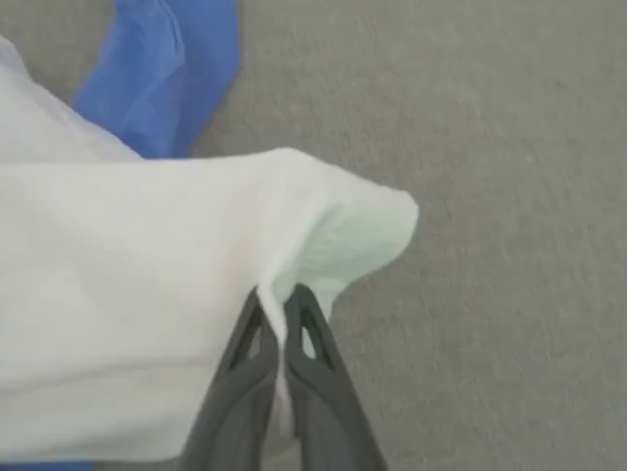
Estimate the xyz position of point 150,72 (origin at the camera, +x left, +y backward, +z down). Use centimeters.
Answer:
(6.7, -19.1, -6.7)

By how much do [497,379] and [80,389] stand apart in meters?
0.162

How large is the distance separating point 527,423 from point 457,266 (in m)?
0.070

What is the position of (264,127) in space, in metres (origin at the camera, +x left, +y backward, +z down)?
(0.023, -0.218, -0.050)

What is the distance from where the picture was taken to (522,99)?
10.48 inches

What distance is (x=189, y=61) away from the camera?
0.213 m

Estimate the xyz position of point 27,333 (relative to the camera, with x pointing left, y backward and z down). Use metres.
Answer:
(0.074, -0.117, 0.025)

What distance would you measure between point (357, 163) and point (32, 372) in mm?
156

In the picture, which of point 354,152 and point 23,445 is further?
point 354,152

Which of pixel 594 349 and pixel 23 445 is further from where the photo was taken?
pixel 594 349

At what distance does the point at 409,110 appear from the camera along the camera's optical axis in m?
0.243

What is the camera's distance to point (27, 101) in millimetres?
154

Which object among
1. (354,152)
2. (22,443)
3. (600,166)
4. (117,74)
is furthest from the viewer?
(600,166)

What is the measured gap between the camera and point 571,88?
0.921 feet

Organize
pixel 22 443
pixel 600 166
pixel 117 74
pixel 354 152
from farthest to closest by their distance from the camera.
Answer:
pixel 600 166, pixel 354 152, pixel 117 74, pixel 22 443

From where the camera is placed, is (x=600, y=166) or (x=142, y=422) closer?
(x=142, y=422)

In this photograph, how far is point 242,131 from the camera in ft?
0.704

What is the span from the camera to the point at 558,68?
0.286 metres

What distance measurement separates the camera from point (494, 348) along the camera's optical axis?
0.207 meters

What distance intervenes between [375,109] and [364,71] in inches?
0.95

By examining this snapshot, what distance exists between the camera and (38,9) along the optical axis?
219mm

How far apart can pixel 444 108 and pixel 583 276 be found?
10.5 centimetres

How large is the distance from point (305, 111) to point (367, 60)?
0.170 ft
